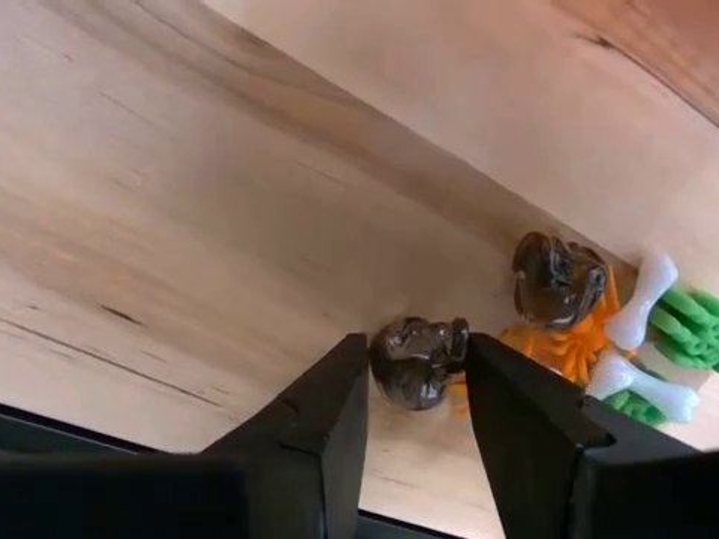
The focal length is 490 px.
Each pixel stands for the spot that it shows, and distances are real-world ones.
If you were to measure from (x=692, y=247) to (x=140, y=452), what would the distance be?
0.482 ft

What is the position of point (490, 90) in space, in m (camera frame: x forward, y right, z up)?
(0.098, 0.027, 0.037)

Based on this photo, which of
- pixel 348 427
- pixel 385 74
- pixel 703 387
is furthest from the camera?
pixel 703 387

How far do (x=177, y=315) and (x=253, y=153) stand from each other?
0.131ft

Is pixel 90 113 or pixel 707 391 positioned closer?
pixel 90 113

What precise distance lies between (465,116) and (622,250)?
0.174 feet

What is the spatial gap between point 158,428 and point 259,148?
0.237ft

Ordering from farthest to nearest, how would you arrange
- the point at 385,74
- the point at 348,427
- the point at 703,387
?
the point at 703,387, the point at 385,74, the point at 348,427

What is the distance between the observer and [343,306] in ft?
0.37

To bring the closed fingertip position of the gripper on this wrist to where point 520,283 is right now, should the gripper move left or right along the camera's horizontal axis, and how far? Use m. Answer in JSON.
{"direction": "right", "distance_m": 0.021}

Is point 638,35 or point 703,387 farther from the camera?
point 703,387

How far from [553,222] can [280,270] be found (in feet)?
0.21

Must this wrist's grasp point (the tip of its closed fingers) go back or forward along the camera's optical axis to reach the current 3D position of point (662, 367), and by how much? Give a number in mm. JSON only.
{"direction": "forward", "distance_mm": 21}

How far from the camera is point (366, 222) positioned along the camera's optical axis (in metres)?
0.11

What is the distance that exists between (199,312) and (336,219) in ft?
0.12

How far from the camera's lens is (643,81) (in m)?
0.10

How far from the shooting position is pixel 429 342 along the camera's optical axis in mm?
107

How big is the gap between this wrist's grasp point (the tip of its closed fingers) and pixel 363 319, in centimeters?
1.7

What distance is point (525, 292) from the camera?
107 mm

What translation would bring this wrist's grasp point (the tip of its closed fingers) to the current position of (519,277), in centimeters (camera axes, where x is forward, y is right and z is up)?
(0.0, 2.1, 1.6)

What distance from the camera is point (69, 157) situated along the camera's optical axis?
94 mm

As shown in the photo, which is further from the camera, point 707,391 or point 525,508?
point 707,391

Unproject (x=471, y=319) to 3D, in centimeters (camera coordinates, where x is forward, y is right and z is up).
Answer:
(11.8, 2.7, -1.2)

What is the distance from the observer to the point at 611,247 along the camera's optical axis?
0.12 meters

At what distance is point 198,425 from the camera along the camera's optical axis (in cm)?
12.0

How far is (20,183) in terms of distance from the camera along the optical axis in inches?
3.74

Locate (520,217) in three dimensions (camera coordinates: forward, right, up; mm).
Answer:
(110, 37, 12)
